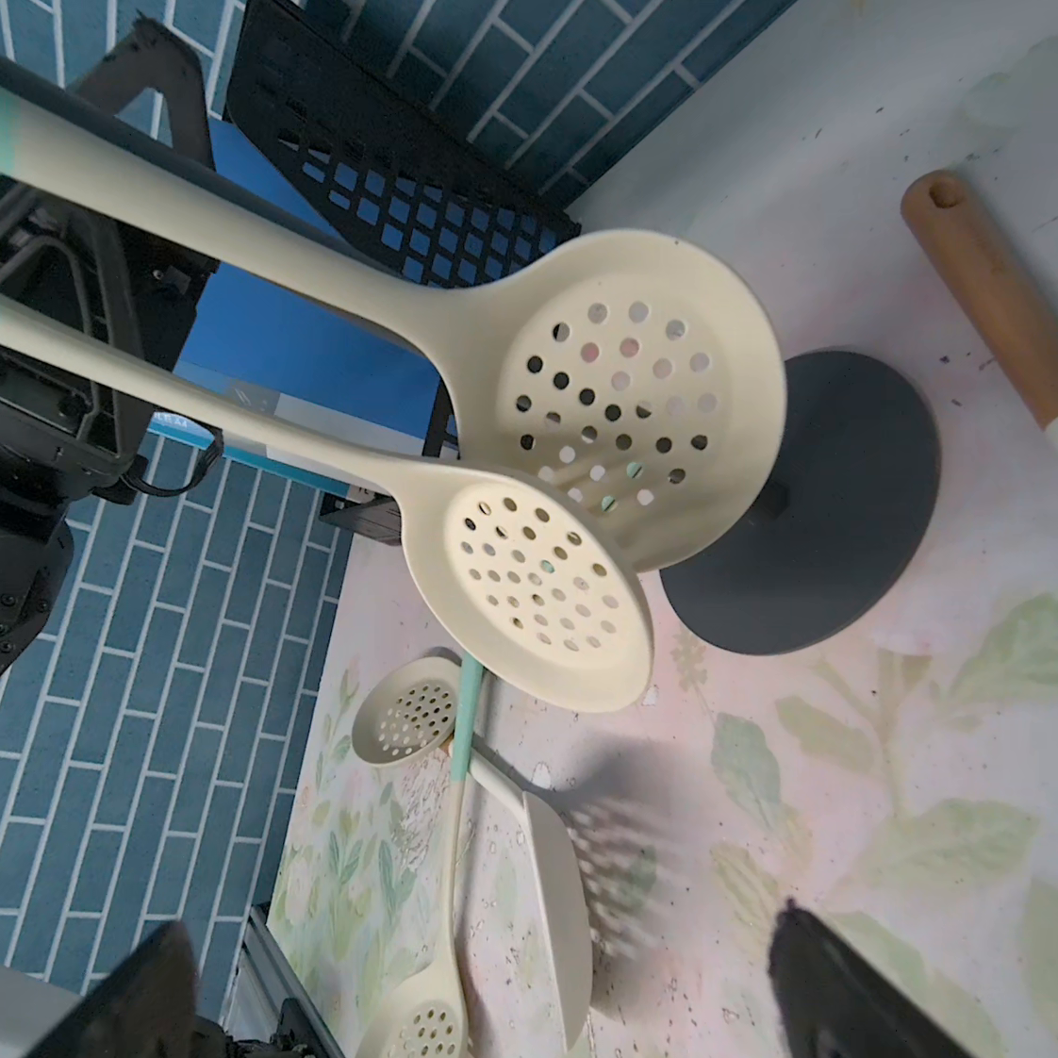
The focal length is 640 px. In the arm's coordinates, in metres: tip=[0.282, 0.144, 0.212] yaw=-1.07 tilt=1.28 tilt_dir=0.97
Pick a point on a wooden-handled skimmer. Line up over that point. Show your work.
Wooden-handled skimmer: pixel (993, 305)
Spot straight below the gripper: (1036, 979)
Gap right in the image ≈ 0.071 m, after correcting for the viewing angle (in raw pixels, the point is left of the landing spot)
Gap up in the image ≈ 0.197 m
Image right, in the arm's axes = (cos(yaw), sin(yaw)) = (cos(-1.07), sin(-1.07)) = (0.480, -0.877)
Image up, in the arm's axes = (-sin(yaw), cos(yaw)) = (0.877, 0.480)
Move = gap right * image right + gap up * image up = 0.071 * (0.480, -0.877) + 0.197 * (0.877, 0.480) = (0.207, 0.032) m
Goal = tip + move = (0.282, 0.144) + (0.207, 0.032) = (0.489, 0.176) m
Distance to move = sqrt(0.207^2 + 0.032^2) = 0.209 m
Already lined up (within 0.02 m)? 0.209 >= 0.02, so no
